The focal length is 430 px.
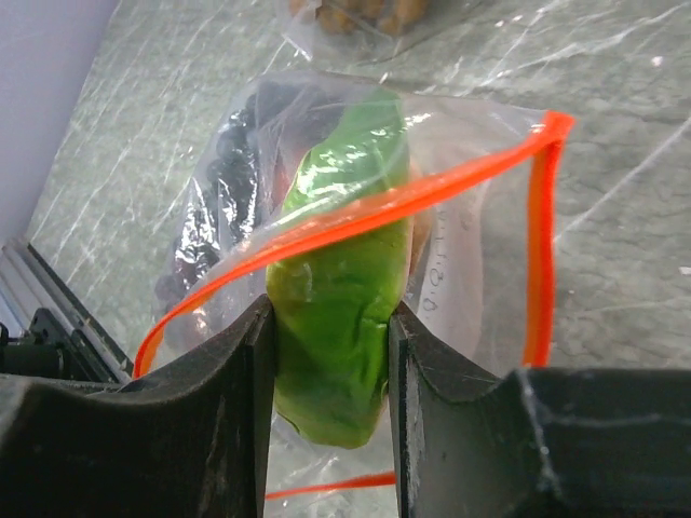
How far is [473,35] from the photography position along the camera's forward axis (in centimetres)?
27.3

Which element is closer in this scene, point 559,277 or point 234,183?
point 559,277

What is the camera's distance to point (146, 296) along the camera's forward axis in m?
0.415

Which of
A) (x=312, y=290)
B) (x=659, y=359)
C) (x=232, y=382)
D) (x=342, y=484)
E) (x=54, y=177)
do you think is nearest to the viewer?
(x=232, y=382)

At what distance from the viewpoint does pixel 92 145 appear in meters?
0.542

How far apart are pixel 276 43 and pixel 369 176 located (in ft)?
0.994

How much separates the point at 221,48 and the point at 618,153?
0.376 metres

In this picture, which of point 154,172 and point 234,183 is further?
point 154,172

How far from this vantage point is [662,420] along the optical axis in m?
0.032

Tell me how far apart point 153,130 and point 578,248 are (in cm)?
44.0

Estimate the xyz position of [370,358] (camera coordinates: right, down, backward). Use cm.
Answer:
(0.5, 3.2, -13.3)

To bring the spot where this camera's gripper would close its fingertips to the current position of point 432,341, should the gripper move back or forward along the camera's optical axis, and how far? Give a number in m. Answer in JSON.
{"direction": "back", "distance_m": 0.048}

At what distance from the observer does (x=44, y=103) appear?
59.8 cm

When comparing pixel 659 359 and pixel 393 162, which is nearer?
pixel 393 162

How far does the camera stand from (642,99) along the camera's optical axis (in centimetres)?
21.3

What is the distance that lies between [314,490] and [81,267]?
39.8 centimetres

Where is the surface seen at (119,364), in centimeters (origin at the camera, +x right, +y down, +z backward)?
(-23.4, 10.8, -42.1)

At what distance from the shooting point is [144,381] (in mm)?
76

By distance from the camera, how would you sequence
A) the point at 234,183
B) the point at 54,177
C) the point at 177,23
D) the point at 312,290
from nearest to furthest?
the point at 312,290, the point at 234,183, the point at 177,23, the point at 54,177

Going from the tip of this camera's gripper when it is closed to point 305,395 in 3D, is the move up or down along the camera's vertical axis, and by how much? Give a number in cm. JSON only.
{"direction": "down", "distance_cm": 2.8}

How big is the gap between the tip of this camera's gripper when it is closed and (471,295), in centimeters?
11.2

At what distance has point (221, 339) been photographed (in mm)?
103

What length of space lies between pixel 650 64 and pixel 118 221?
49.1 centimetres

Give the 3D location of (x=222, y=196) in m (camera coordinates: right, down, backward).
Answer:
(-0.087, -0.039, -0.281)

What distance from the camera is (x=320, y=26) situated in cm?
29.2

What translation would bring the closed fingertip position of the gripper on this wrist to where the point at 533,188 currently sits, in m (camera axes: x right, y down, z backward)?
(0.102, -0.054, -0.083)

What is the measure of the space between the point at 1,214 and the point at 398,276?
709mm
